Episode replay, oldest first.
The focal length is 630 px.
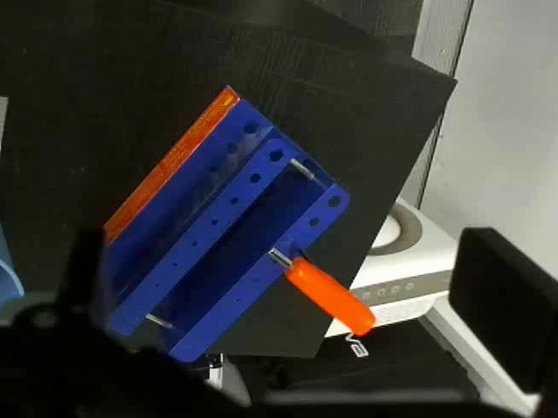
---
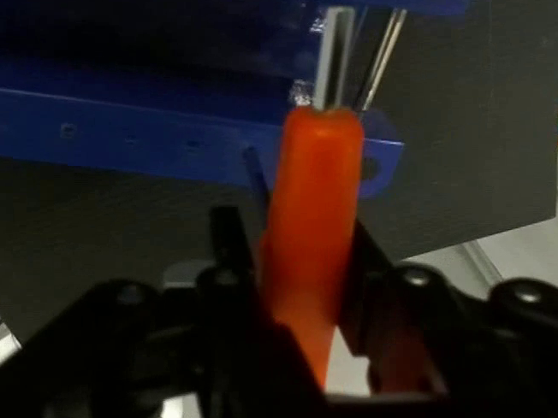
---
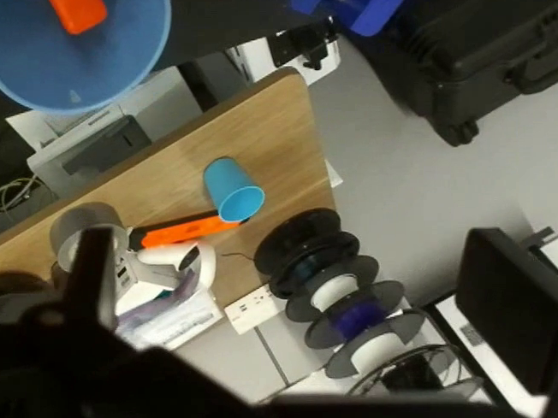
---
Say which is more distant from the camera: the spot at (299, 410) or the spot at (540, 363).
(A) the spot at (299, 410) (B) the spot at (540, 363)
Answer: B
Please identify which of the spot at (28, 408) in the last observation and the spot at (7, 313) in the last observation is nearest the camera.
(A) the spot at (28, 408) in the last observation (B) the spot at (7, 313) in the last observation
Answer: A
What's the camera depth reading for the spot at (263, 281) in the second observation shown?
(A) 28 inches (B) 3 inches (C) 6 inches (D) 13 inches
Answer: C
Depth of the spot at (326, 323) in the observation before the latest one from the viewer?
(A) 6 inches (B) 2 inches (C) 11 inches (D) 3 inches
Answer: A
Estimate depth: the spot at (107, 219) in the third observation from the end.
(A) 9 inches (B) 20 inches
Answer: B
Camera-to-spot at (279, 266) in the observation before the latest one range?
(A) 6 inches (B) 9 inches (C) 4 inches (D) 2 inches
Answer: A
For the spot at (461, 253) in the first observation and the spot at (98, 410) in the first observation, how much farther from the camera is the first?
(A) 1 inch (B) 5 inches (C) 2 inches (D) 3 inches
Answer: D
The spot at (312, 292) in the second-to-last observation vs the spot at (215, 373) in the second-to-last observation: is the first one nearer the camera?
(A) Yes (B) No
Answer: B
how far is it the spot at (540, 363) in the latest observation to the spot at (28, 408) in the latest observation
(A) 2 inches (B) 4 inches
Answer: B
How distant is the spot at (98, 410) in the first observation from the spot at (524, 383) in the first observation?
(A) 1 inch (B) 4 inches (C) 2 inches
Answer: B
